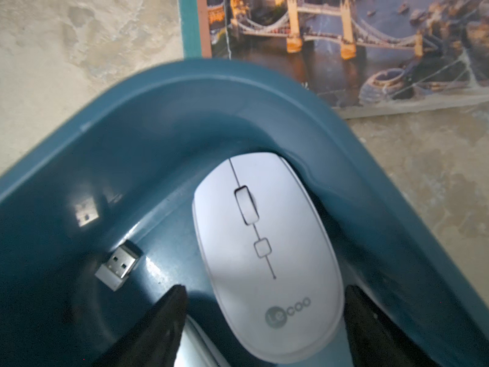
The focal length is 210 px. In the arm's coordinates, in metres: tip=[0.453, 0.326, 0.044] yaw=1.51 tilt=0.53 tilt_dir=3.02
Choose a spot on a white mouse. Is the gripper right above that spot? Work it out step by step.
White mouse: at (267, 254)
Where the gripper would land: (266, 299)
Error right in the picture ≈ 0.000 m
Error up in the picture ≈ 0.020 m
Picture right, in the arm's axes = (cos(yaw), sin(yaw)) = (cos(1.51), sin(1.51)) = (0.061, 0.998)
Picture up, in the arm's axes = (-sin(yaw), cos(yaw)) = (-0.998, 0.061)
Move = error right × picture right + error up × picture up = 0.000 × (0.061, 0.998) + 0.020 × (-0.998, 0.061) = (-0.020, 0.001) m
Goal = tip + move = (0.453, 0.326) + (-0.020, 0.001) = (0.433, 0.327) m
Distance to move = √((-0.020)² + 0.001²) = 0.02002 m
Lined up (within 0.02 m)? 0.02002 ≥ 0.02, so no
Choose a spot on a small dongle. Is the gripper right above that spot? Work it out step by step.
Small dongle: at (120, 265)
Where the gripper would land: (266, 299)
Error right in the picture ≈ -0.082 m
Error up in the picture ≈ 0.007 m
Picture right, in the arm's axes = (cos(yaw), sin(yaw)) = (cos(1.51), sin(1.51)) = (0.061, 0.998)
Picture up, in the arm's axes = (-sin(yaw), cos(yaw)) = (-0.998, 0.061)
Move = error right × picture right + error up × picture up = -0.082 × (0.061, 0.998) + 0.007 × (-0.998, 0.061) = (-0.012, -0.081) m
Goal = tip + move = (0.453, 0.326) + (-0.012, -0.081) = (0.441, 0.245) m
Distance to move = √((-0.012)² + (-0.081)²) = 0.082 m
Lined up (within 0.02 m)? 0.082 ≥ 0.02, so no
